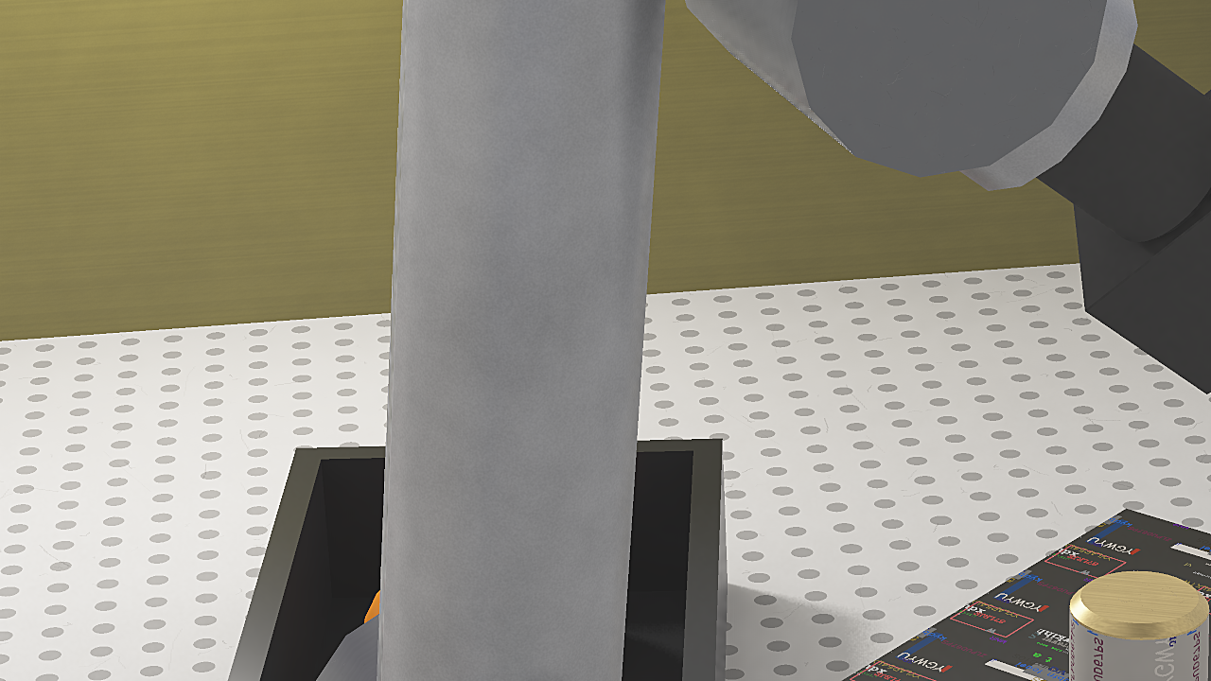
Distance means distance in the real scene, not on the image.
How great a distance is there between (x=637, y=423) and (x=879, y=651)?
58.0 centimetres

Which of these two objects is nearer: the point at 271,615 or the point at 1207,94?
the point at 1207,94

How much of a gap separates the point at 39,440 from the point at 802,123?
1.512 feet

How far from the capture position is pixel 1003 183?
1117mm

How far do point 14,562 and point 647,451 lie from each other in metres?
0.327

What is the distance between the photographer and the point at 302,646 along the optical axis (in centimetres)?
162.3

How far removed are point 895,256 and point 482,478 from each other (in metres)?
1.031

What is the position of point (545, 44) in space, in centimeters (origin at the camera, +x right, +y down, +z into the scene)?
(-1.7, -8.3, 102.7)

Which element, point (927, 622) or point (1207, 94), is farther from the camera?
point (927, 622)

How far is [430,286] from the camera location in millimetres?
1062

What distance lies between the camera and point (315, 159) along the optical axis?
2030 mm

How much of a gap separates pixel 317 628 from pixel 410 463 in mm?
599

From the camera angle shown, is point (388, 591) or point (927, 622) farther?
point (927, 622)

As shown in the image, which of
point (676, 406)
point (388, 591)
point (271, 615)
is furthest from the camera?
point (676, 406)

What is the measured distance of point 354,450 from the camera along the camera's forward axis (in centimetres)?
170.8

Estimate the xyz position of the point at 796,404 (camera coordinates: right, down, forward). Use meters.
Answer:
(0.100, 0.034, 1.923)

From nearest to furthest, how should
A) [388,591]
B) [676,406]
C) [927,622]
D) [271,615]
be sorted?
[388,591] → [271,615] → [927,622] → [676,406]

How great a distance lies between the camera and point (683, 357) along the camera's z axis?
1990 mm

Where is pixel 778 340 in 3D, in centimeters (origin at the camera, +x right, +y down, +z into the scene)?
(9.5, 0.0, 200.6)

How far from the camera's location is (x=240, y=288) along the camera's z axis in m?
2.055

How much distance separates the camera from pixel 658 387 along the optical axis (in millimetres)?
1953

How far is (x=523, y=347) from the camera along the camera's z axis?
3.473 feet

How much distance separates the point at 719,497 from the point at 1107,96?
574 mm
